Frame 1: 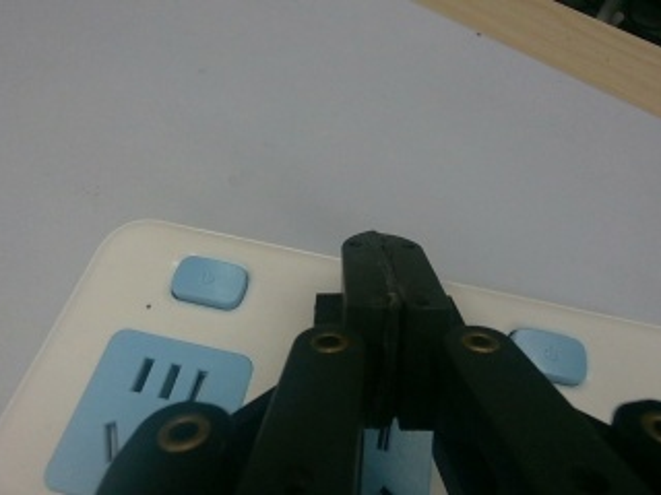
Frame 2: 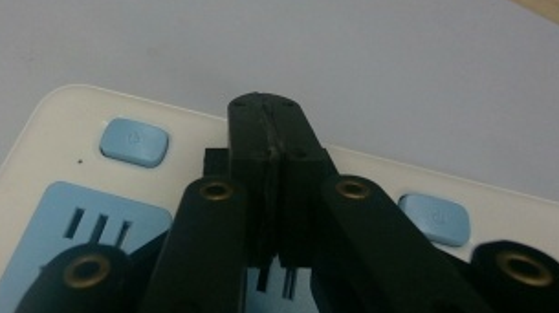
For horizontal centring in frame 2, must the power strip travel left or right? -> right
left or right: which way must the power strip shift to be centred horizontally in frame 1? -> right
